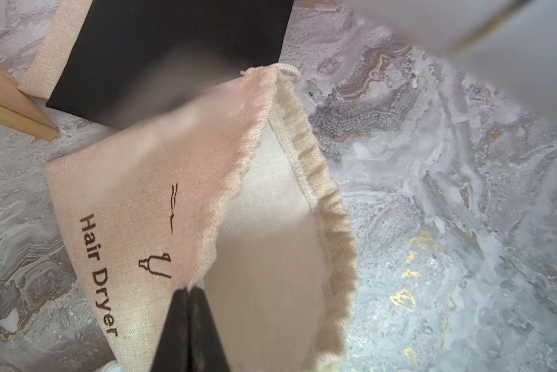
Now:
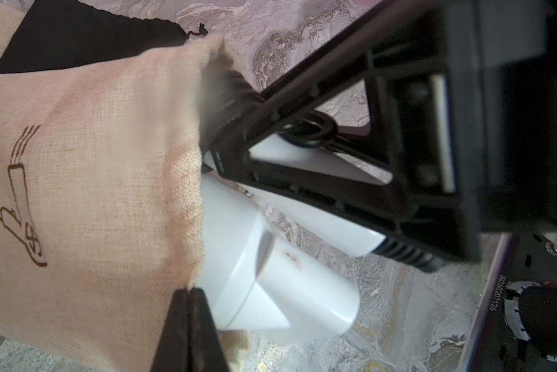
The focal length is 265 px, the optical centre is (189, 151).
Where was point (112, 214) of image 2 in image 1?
moved
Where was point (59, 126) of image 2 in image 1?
moved
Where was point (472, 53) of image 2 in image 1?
moved
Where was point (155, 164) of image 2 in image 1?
moved
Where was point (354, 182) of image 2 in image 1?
moved
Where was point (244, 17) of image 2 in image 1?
out of view
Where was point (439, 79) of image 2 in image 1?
moved
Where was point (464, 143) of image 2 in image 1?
moved
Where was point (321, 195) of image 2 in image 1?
moved
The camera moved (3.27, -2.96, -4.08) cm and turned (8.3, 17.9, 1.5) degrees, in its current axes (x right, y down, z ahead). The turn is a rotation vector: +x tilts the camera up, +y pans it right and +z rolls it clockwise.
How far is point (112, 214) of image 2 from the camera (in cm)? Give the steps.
Same point in image 1: it moved, so can't triangulate
Estimated depth ≈ 10.7 cm
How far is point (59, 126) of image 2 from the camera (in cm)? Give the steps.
Same point in image 1: it moved, so can't triangulate
Estimated depth ≈ 13.4 cm
